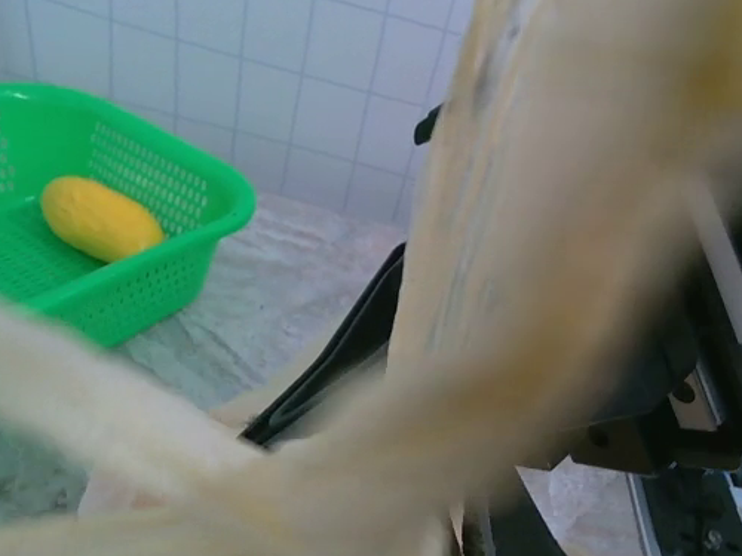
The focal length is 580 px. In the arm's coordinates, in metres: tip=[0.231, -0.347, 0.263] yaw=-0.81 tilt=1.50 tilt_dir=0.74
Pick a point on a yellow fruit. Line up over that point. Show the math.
Yellow fruit: at (95, 218)
Going straight down, the gripper lands at: (453, 458)
Offset right in the picture ≈ -0.231 m
Offset up in the picture ≈ 0.330 m
Picture right, in the arm's axes = (cos(yaw), sin(yaw)) = (cos(-0.81), sin(-0.81)) = (0.689, -0.724)
Picture up, in the arm's axes = (-sin(yaw), cos(yaw)) = (0.724, 0.689)
Move = offset right × picture right + offset up × picture up = -0.231 × (0.689, -0.724) + 0.330 × (0.724, 0.689) = (0.080, 0.395) m
New position = tip + move = (0.231, -0.347) + (0.080, 0.395) = (0.311, 0.048) m
Length of the move = √(0.080² + 0.395²) = 0.403 m
Lined up before moving (within 0.02 m)? 0.403 ≥ 0.02, so no
